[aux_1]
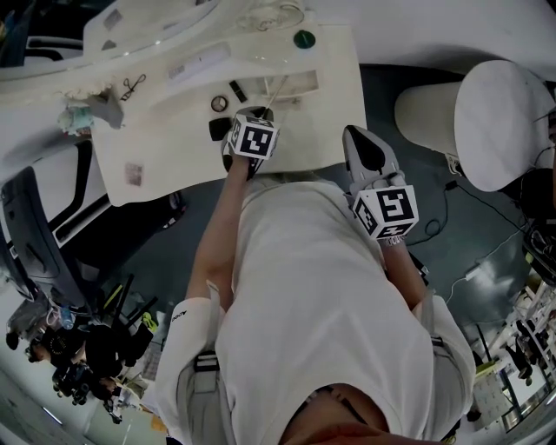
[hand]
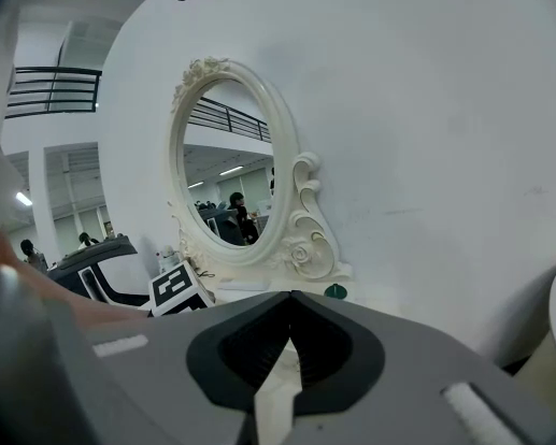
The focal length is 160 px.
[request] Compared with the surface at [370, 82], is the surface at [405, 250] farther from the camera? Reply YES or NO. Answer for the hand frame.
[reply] YES
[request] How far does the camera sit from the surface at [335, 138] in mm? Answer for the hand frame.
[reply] approximately 324 mm
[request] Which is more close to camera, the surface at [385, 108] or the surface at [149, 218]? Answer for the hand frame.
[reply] the surface at [385, 108]
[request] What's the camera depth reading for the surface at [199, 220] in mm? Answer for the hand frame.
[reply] approximately 640 mm
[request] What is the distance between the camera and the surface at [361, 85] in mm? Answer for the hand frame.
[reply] approximately 258 mm
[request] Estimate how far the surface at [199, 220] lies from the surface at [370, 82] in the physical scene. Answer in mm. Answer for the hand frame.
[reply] approximately 713 mm
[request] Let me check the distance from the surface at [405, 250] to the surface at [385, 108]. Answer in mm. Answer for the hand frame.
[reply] approximately 335 mm
